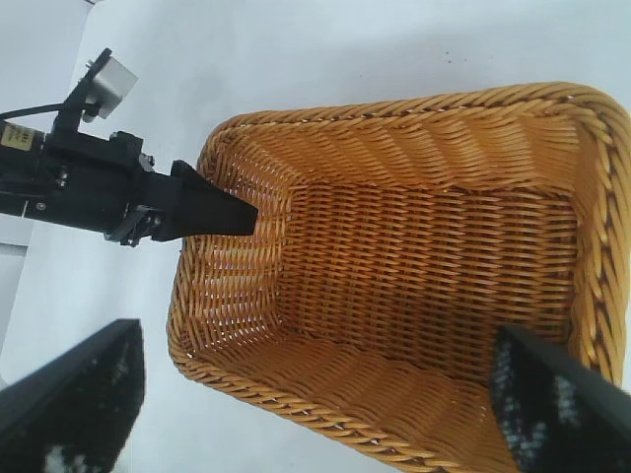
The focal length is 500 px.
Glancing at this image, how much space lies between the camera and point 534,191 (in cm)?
30.9

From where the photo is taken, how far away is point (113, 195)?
301mm

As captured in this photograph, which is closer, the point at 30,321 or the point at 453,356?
the point at 453,356

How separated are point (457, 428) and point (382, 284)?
11.7 cm

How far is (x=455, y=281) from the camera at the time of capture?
1.074ft

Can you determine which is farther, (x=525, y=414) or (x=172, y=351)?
(x=172, y=351)

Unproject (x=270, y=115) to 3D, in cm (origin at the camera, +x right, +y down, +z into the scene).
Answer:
(-3.3, -7.6, 34.9)

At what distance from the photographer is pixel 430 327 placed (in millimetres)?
329

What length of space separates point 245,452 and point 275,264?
150 mm

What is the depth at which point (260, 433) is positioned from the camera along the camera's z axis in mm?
397

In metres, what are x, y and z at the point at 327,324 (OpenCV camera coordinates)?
(0.007, 0.074, 0.377)

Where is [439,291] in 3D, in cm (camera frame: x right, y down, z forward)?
(7.9, 4.3, 33.2)

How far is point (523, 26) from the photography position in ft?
1.126

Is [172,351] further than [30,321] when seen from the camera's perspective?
No

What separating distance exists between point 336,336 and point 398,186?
118 millimetres

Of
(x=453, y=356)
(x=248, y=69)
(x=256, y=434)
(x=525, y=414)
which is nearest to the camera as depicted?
(x=525, y=414)

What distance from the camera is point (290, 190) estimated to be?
1.379ft

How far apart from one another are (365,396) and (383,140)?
153mm

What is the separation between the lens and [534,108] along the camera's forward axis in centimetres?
24.2

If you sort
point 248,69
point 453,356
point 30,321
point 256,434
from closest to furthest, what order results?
point 453,356
point 256,434
point 248,69
point 30,321

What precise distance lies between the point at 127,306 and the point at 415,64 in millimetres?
373

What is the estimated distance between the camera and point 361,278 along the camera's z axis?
0.369 metres

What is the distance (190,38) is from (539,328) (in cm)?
47.3
